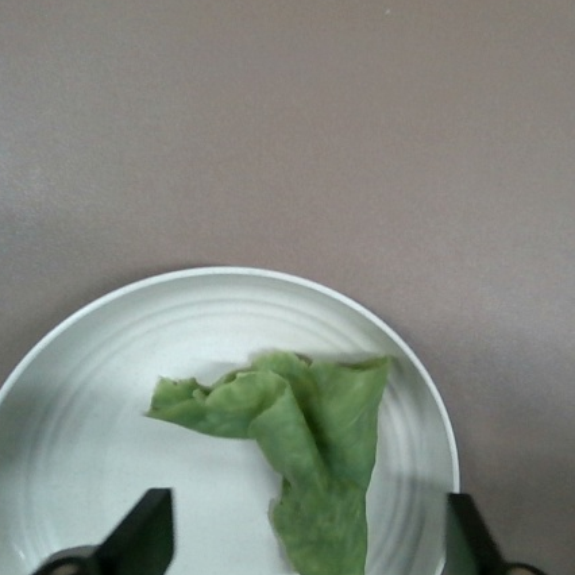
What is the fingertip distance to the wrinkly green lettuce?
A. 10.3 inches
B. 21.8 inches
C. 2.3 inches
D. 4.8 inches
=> C.
